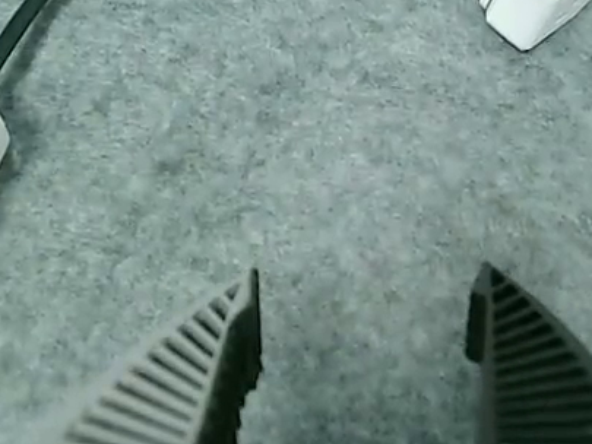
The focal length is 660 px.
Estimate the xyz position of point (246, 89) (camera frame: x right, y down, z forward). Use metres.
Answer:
(-0.013, -0.035, 0.174)

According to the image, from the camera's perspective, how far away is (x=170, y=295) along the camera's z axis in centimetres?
15.6

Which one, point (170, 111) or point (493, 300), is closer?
point (493, 300)

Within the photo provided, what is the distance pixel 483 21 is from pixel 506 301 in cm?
11.2

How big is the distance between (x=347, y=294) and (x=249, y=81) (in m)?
0.06

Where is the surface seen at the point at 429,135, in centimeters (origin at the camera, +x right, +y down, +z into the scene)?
(3.6, -2.4, 17.9)

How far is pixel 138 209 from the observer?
0.527ft

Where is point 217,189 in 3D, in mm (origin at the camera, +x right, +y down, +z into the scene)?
(-20, -8, 165)

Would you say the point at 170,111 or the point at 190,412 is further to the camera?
the point at 170,111

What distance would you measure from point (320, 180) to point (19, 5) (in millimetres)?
95

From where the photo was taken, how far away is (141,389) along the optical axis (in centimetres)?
9.5

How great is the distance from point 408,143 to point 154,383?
10.5cm

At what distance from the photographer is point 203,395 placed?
0.309 ft

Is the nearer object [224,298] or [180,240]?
[224,298]

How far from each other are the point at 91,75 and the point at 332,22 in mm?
68

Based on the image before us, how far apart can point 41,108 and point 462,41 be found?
0.12 metres

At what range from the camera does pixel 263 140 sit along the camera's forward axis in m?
0.17

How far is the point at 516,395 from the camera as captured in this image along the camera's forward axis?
9.1 cm

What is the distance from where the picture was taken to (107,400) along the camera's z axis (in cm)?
9.3

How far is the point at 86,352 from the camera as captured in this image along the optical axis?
15.0cm

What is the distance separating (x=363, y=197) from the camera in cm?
17.1
